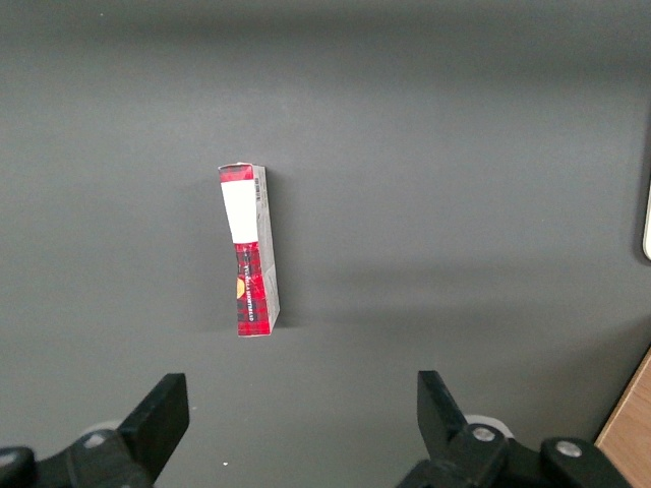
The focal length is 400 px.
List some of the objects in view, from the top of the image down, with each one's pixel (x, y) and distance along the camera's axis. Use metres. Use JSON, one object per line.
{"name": "red and white box", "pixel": [243, 185], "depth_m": 0.427}
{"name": "white plastic object", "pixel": [495, 423], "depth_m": 0.586}

